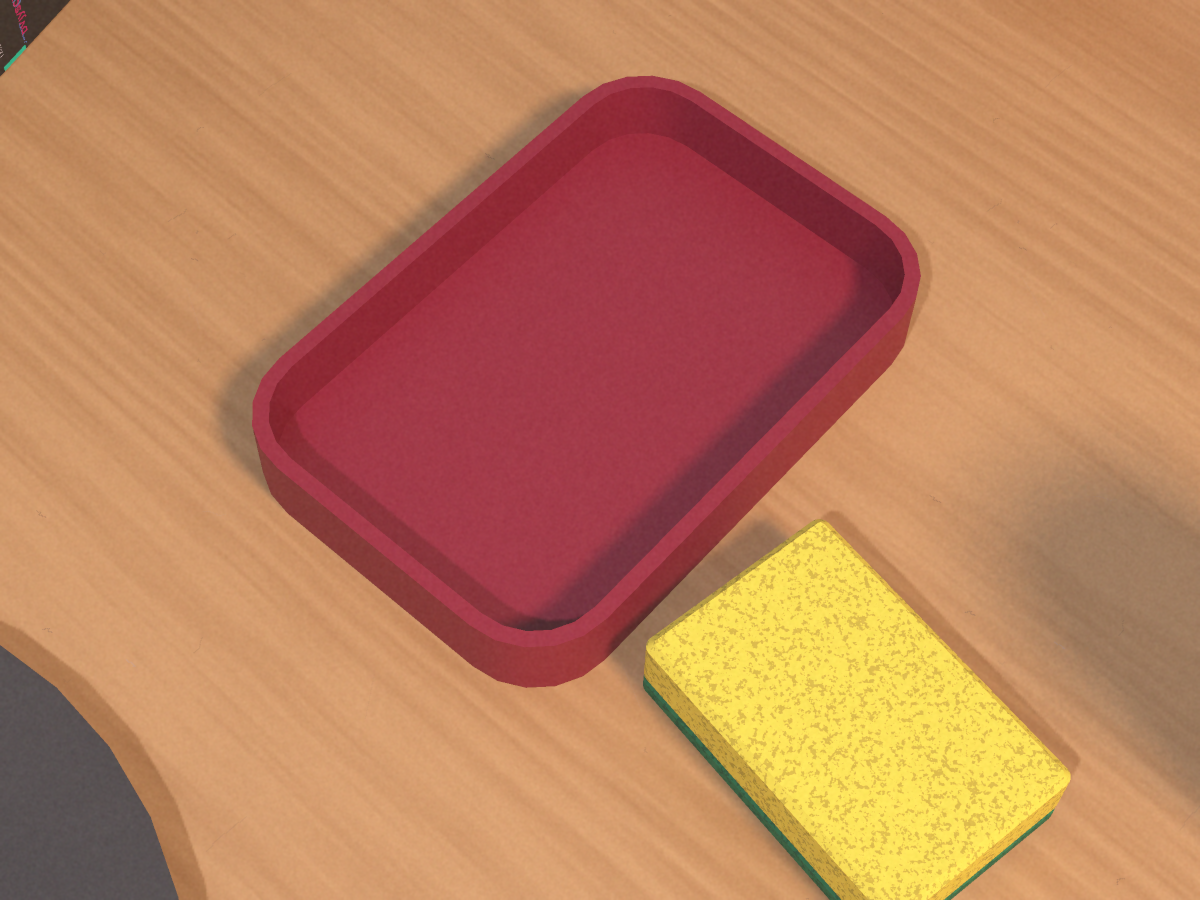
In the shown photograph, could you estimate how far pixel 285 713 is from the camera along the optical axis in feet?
1.731

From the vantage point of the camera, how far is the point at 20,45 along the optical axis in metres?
0.634

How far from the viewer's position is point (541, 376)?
57.7cm

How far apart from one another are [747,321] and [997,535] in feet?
0.301

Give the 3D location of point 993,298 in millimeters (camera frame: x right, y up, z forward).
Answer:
(111, 43, 597)

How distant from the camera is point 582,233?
0.603 metres

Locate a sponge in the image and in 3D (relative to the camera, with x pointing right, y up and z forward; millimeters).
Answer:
(851, 726), at (60, -66, 501)

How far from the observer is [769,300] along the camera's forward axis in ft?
1.942

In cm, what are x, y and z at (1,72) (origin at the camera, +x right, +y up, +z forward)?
(-17.9, 11.3, 63.1)

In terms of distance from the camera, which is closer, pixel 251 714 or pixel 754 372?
pixel 251 714

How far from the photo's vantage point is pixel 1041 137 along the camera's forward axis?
628 mm

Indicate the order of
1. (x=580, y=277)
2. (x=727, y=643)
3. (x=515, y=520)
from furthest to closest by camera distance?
(x=580, y=277) > (x=515, y=520) > (x=727, y=643)

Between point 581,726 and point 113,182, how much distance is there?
8.58 inches

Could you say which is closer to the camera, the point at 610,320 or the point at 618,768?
the point at 618,768

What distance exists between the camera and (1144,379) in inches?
22.99

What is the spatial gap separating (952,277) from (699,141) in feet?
0.273

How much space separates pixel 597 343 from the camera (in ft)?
1.913

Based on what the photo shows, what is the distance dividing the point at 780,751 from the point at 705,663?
28 mm
